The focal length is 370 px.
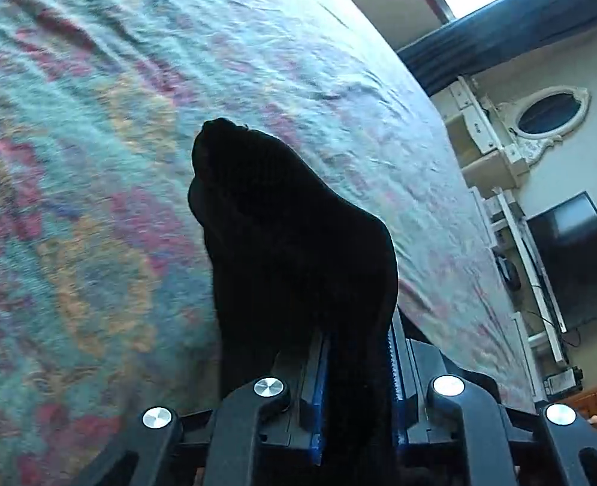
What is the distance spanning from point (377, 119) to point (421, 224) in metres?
0.260

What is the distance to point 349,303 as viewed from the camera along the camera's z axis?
106mm

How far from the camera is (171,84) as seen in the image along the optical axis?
0.972 feet

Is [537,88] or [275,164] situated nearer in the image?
[275,164]

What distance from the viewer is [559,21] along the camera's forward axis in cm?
238.3

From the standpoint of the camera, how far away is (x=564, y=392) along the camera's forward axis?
1575 millimetres

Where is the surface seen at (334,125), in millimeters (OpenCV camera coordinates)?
(53, -184, 558)

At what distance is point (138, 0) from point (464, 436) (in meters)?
0.421

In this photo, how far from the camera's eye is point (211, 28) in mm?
387

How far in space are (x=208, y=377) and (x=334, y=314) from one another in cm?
14.1

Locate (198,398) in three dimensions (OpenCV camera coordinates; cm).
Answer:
(-6.2, 9.1, 20.1)

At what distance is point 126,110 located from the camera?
0.804 ft

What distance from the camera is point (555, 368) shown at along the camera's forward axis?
169.1 centimetres

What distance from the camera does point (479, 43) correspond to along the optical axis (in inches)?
107.30

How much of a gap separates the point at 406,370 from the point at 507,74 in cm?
394.8

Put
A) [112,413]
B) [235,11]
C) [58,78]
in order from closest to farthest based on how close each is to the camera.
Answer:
[112,413] < [58,78] < [235,11]

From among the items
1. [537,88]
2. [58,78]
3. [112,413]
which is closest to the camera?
[112,413]

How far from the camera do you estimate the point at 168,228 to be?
24.1 centimetres

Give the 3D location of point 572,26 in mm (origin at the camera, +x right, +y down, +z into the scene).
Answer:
(2574, -2136, 2380)

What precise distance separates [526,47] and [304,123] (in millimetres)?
3526

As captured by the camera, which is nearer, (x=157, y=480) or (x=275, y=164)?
(x=157, y=480)

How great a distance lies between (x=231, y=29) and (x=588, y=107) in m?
3.326
